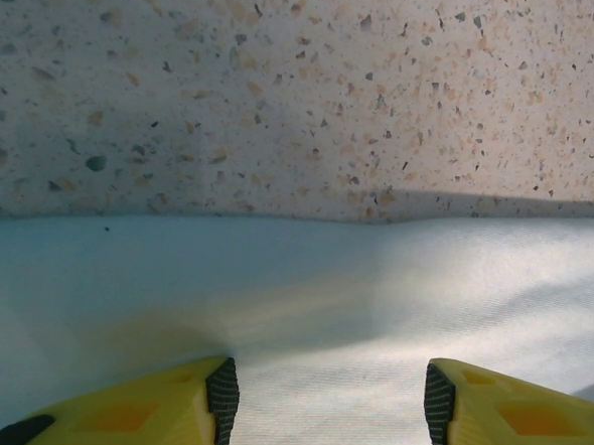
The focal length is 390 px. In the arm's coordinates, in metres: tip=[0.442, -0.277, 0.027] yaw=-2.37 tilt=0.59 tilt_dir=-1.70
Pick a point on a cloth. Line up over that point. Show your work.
Cloth: at (332, 315)
Where the gripper would land: (309, 361)
Gap right in the picture ~ 0.007 m
Gap up in the picture ~ 0.011 m
Picture right, in the arm's axes = (cos(yaw), sin(yaw)) = (cos(-2.37), sin(-2.37)) = (-0.717, -0.697)
Picture up, in the arm's axes = (-sin(yaw), cos(yaw)) = (0.697, -0.717)
Move = gap right * picture right + gap up * picture up = 0.007 * (-0.717, -0.697) + 0.011 * (0.697, -0.717) = (0.003, -0.013) m
Target = tip + move = (0.442, -0.277) + (0.003, -0.013) = (0.445, -0.290) m
Length of the move = sqrt(0.003**2 + (-0.013)**2) = 0.013 m
Lined up already (within 0.02 m)? 0.013 < 0.02, so yes
